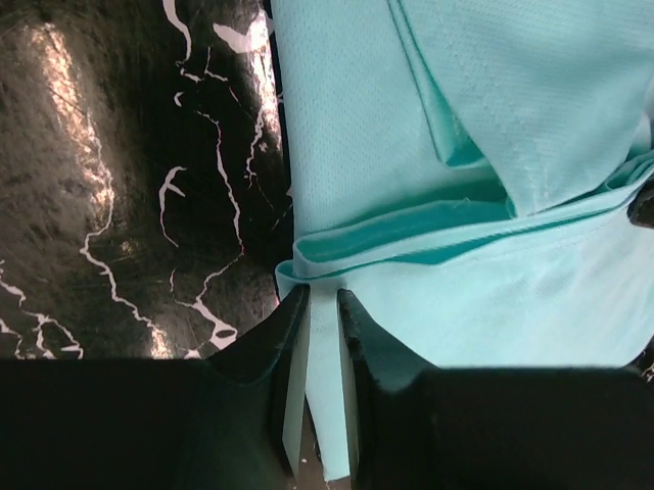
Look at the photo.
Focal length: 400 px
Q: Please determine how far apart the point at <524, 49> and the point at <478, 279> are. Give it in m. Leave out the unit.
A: 0.09
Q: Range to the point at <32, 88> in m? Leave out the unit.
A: 0.09
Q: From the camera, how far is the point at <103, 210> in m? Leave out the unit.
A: 0.12
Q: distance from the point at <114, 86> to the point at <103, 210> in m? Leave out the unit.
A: 0.04
